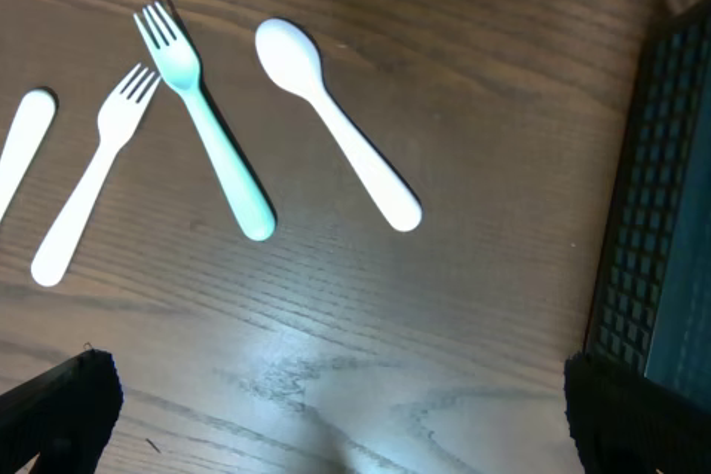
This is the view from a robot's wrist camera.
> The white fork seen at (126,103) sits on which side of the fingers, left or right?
Left
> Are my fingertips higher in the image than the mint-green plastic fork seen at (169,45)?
No
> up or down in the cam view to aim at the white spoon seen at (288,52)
Up
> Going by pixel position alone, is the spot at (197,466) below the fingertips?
Yes
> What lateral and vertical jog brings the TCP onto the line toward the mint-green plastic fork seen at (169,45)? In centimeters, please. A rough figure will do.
Left 11 centimeters and up 3 centimeters
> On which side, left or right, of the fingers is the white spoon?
Left
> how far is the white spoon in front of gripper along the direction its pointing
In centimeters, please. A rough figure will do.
Around 24 centimeters
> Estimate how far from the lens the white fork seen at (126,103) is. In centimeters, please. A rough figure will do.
Around 31 centimeters
